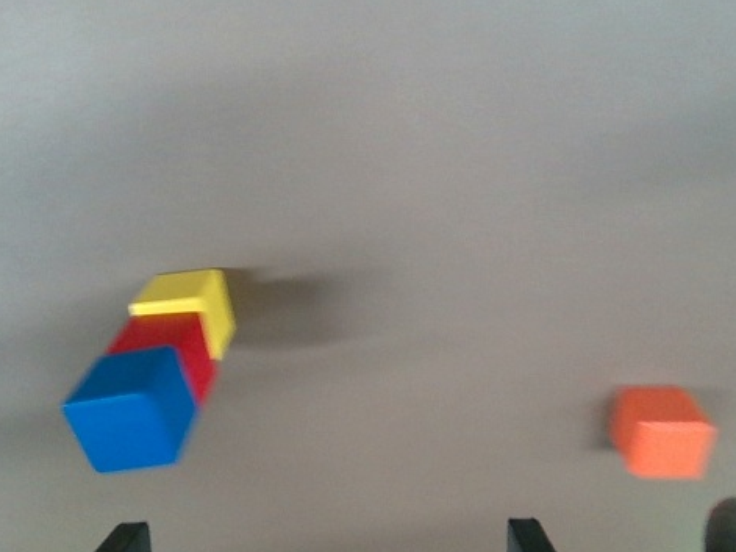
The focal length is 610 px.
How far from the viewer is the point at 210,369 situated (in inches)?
15.63

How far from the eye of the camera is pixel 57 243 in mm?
431

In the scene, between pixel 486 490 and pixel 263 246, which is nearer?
pixel 263 246

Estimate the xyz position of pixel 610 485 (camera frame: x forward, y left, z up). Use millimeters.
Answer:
(513, -211, -182)

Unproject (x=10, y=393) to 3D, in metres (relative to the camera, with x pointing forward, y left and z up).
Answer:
(0.486, 0.292, -0.096)

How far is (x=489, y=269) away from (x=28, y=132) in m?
0.324

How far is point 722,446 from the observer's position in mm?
494

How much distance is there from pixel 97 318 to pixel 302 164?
199 mm

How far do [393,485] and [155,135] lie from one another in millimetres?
340

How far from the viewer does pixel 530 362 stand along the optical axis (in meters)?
0.465

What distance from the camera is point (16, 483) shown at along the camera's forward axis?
1.725 ft

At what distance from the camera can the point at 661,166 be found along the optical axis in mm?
402

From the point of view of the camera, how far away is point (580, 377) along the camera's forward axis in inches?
18.46

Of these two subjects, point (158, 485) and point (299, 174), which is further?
point (158, 485)

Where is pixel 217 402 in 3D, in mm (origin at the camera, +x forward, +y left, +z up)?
(486, 122, -103)

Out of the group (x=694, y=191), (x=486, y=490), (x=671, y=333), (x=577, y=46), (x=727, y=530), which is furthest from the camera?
(x=486, y=490)

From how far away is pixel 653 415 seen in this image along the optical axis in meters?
0.444

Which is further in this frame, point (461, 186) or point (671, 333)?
point (671, 333)

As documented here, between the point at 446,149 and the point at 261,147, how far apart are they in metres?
0.121

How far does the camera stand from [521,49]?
37.5cm

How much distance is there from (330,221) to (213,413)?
19.4 centimetres

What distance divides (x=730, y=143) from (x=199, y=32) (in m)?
0.345

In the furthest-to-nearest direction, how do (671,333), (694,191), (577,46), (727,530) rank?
(671,333)
(694,191)
(577,46)
(727,530)
